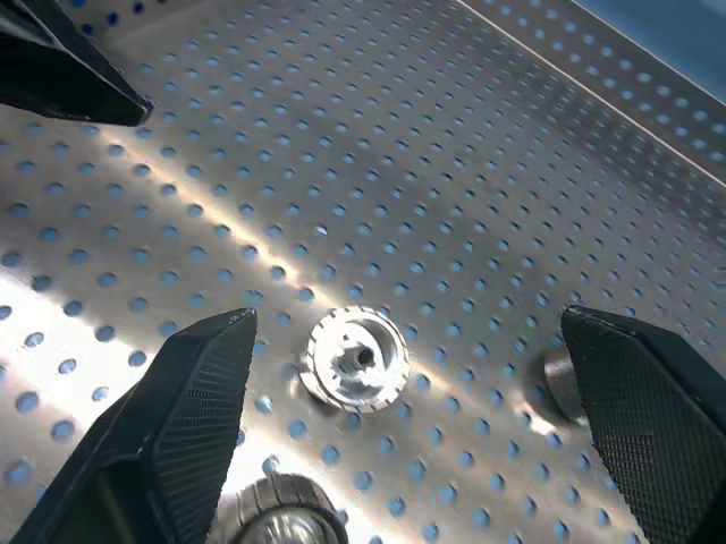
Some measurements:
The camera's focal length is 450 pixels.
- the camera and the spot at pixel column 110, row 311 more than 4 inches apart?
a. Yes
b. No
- a
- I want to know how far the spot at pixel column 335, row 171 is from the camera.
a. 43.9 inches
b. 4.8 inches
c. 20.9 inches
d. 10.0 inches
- d
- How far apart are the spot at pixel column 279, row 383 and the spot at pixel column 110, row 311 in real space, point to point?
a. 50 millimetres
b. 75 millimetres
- b
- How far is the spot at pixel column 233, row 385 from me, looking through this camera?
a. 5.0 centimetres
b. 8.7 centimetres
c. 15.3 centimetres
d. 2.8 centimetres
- b
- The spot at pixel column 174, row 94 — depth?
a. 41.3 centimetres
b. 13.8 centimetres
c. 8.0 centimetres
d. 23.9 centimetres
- d
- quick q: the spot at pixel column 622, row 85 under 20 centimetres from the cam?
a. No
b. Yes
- a
